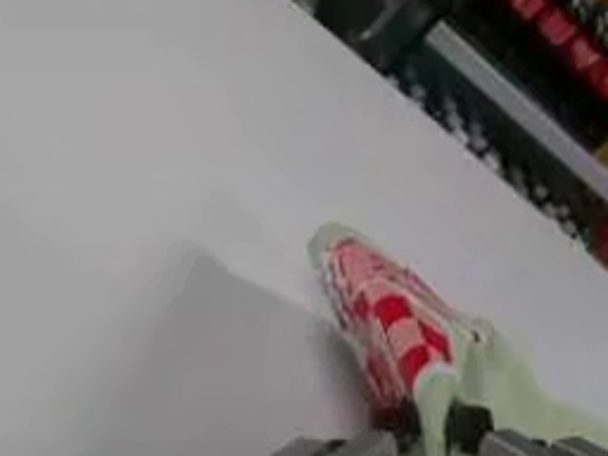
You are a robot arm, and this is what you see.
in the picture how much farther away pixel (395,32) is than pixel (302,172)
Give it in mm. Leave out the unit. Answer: 805
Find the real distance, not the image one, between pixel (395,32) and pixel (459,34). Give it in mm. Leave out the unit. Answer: 149
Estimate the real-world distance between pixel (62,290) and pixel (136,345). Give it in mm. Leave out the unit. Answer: 26
